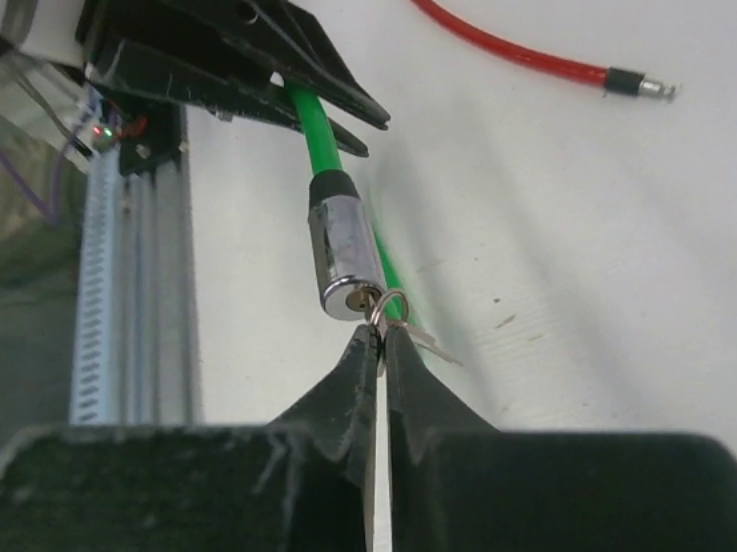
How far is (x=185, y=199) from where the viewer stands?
0.50m

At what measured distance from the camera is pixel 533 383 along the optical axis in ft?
1.04

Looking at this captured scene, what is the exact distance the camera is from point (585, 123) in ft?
1.25

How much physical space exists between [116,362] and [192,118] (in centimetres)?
25.9

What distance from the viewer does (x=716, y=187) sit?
327 mm

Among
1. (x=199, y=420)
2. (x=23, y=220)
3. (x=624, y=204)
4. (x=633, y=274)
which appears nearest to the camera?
(x=633, y=274)

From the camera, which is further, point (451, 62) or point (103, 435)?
point (451, 62)

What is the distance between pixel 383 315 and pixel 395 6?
0.45 meters

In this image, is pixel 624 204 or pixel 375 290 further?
pixel 624 204

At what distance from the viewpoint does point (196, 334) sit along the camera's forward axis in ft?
1.40

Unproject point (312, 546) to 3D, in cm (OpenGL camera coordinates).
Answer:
(-0.5, -2.4, -4.6)

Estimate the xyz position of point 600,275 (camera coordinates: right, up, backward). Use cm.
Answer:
(15.1, 0.0, -33.0)

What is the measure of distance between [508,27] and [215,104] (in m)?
0.31

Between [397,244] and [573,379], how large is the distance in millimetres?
158

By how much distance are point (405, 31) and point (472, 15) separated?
0.06 metres

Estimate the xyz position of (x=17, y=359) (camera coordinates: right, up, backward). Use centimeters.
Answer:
(-34.8, -8.3, -52.4)

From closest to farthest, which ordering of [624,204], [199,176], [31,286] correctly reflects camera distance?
[624,204]
[199,176]
[31,286]

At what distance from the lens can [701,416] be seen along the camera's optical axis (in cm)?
27.8

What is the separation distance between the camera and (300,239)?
428mm

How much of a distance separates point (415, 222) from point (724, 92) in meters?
0.24

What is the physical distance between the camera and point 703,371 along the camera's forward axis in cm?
28.7

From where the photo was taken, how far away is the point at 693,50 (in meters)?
0.37

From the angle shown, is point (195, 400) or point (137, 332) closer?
point (195, 400)
